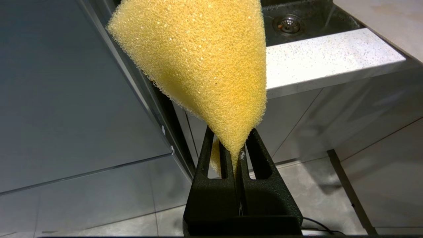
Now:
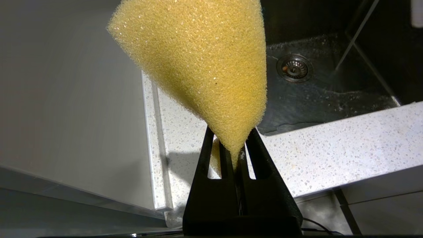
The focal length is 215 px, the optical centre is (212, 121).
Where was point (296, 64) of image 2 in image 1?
[290, 22]
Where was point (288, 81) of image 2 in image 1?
[283, 35]
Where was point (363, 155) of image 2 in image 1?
[338, 59]
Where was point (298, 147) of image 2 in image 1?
[287, 54]
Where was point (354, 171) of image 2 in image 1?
[331, 69]
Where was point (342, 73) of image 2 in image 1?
[331, 28]
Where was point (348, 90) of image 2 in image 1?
hidden
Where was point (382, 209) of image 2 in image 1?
[367, 155]
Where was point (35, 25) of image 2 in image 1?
out of view
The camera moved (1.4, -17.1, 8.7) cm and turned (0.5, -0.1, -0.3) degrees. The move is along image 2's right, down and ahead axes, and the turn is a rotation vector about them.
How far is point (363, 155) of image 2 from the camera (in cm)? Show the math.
Same point in image 1: (338, 59)
Lens distortion: small
Without the rotation = (338, 59) rotated by (-0.5, 0.1, 0.3) degrees = (339, 62)
Shift in y = 62 − 155 = -93 px
Pixels from centre = 62 − 121 = -59 px
Depth = (focal length × move down − pixels from centre × move ahead) ÷ shift = (215 × (-17.1) − (-59) × 8.7) ÷ (-93) = (-3676.5 − (-513.3)) ÷ (-93) = -3163.2 ÷ (-93) = 34.0 cm
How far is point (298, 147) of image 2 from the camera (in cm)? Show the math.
Same point in image 1: (287, 54)
Lens distortion: small
Without the rotation = (287, 54) rotated by (-0.5, 0.1, 0.3) degrees = (288, 56)
Shift in y = 56 − 147 = -91 px
Pixels from centre = 56 − 121 = -65 px
Depth = (focal length × move down − pixels from centre × move ahead) ÷ shift = (215 × (-17.1) − (-65) × 8.7) ÷ (-91) = (-3676.5 − (-565.5)) ÷ (-91) = -3111 ÷ (-91) = 34.2 cm
